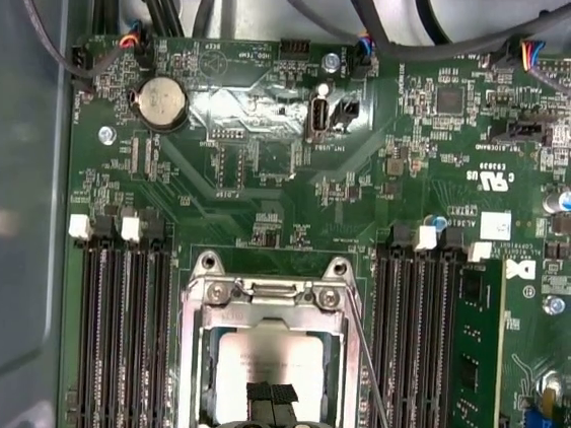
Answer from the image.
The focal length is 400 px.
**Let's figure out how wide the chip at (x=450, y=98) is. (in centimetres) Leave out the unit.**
1.1

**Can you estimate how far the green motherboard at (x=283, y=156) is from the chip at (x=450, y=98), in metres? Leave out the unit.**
0.076

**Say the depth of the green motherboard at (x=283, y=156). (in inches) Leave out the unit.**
6.8

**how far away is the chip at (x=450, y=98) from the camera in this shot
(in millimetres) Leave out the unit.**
171

